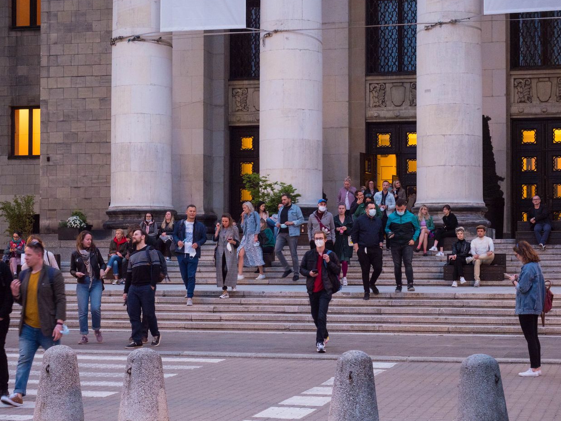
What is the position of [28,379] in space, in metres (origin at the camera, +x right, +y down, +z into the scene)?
(-3.30, 2.22, 12.54)

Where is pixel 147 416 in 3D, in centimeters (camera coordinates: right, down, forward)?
(-128, 199, 926)

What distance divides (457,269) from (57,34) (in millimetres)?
19181

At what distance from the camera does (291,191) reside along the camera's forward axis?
86.0ft

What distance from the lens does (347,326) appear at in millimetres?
18226

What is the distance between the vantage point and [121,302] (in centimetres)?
2123

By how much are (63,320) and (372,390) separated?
12.9 feet

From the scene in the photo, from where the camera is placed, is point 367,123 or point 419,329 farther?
point 367,123

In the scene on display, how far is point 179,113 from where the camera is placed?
33.1 metres

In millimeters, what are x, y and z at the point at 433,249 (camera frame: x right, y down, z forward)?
(3935, 1013, 24580)

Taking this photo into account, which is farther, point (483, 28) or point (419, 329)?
point (483, 28)

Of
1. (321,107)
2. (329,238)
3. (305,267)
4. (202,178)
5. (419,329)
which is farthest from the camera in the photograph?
(202,178)

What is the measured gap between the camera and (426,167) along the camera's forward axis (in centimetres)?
2608

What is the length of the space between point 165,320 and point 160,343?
2.98 meters

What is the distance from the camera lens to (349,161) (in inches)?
1300

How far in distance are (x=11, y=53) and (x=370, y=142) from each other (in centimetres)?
1461

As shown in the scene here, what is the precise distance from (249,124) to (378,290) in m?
14.7

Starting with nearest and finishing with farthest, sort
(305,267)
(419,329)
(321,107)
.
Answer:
(305,267), (419,329), (321,107)

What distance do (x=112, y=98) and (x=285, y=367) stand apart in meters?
16.6

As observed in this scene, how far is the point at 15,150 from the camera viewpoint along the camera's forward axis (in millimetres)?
37600

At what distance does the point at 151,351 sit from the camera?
31.0ft

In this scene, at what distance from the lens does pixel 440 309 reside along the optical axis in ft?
61.7

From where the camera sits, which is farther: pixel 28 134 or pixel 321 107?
pixel 28 134
